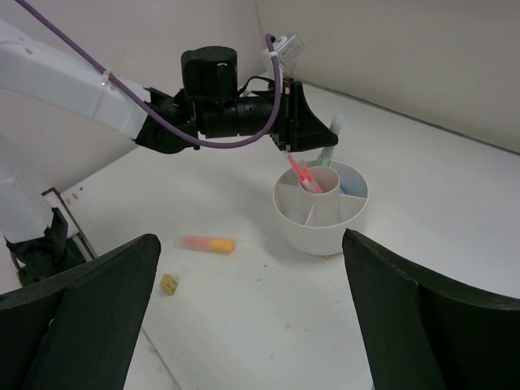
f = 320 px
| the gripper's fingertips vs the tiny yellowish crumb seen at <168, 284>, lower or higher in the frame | Higher. |
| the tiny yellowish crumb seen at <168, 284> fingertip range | 16 in. |
